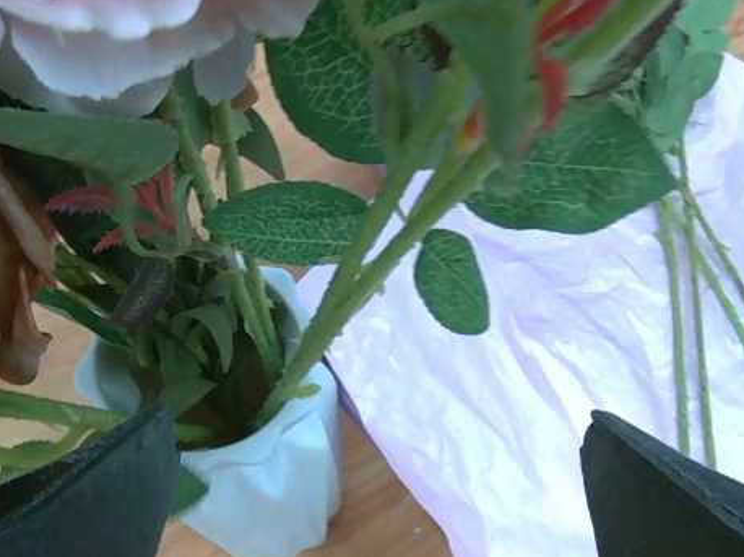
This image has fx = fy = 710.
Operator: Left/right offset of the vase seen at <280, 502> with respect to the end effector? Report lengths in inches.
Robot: left 1.4 in
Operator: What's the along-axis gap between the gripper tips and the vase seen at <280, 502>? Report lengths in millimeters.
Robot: 32 mm
